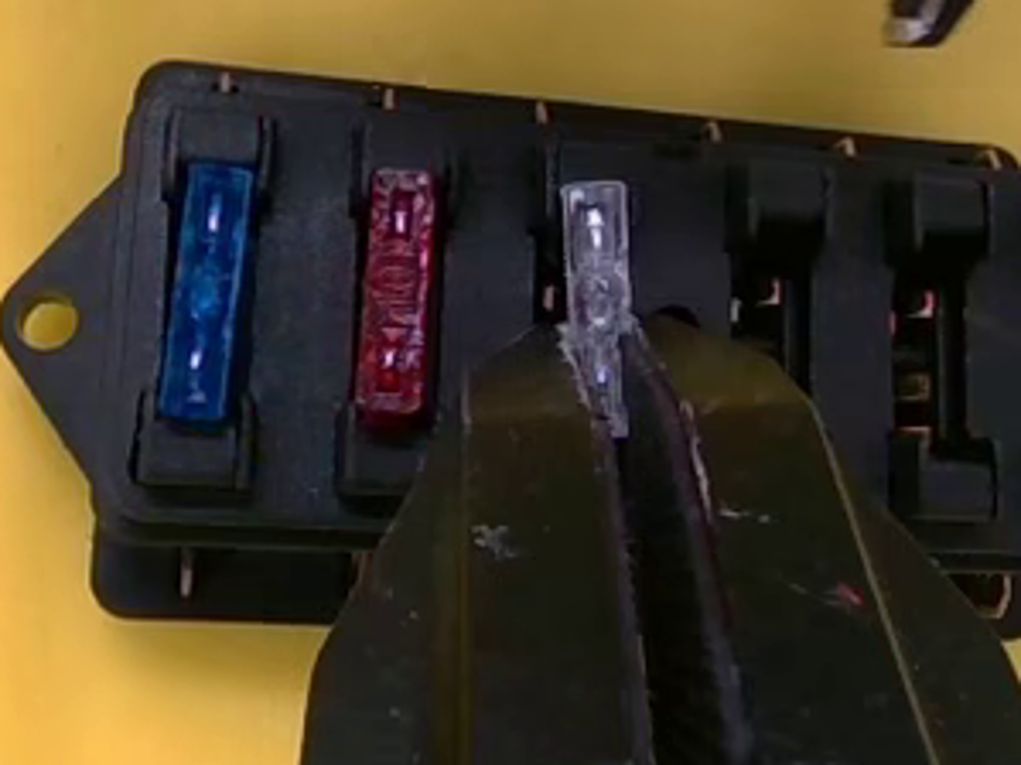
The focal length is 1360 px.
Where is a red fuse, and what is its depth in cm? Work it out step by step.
Pixel: (397, 295)
Endpoints: (390, 429), (404, 174)
Span in the image = sqrt((404 - 390)^2 + (429 - 174)^2) = 255 px
Actual span: about 2.2 cm
Depth = focal length * actual span / span in the image = 1360 * 2.2 / 255 = 11.7 cm
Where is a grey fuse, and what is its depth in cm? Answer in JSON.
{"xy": [592, 254], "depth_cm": 10.8}
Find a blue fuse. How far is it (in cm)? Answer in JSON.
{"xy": [199, 295], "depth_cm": 11.2}
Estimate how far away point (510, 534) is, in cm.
6.8
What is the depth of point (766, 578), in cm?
6.6
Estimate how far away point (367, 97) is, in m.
0.125
